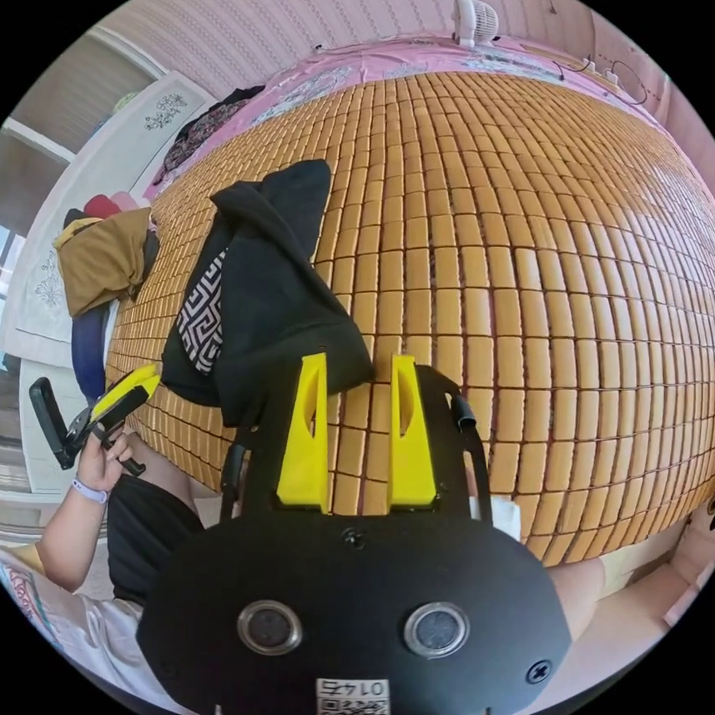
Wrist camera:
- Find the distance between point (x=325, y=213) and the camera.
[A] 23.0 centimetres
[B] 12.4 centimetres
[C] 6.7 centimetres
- A
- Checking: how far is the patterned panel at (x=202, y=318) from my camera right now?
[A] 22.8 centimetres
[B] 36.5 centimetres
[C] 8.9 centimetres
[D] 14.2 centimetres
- A
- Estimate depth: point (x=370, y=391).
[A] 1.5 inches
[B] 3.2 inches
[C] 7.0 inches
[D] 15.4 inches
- C
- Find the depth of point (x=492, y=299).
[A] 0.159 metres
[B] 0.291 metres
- A
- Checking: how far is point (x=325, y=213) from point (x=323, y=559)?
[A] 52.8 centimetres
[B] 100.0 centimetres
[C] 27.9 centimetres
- C
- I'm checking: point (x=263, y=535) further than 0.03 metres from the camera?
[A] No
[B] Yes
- B
